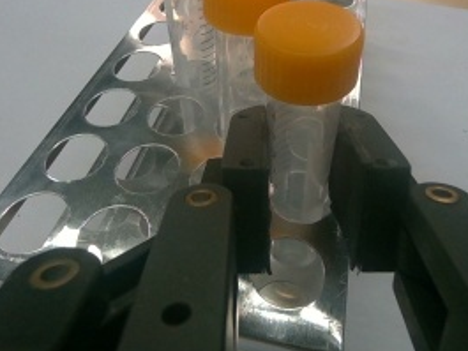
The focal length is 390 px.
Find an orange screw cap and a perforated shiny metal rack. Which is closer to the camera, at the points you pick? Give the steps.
Orange screw cap: pixel (304, 99), depth ~ 6.6 cm
Perforated shiny metal rack: pixel (76, 187), depth ~ 11.2 cm
Depths: 6.6 < 11.2
Closer: orange screw cap
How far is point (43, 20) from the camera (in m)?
0.297
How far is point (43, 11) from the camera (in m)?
0.305
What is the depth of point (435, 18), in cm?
32.1
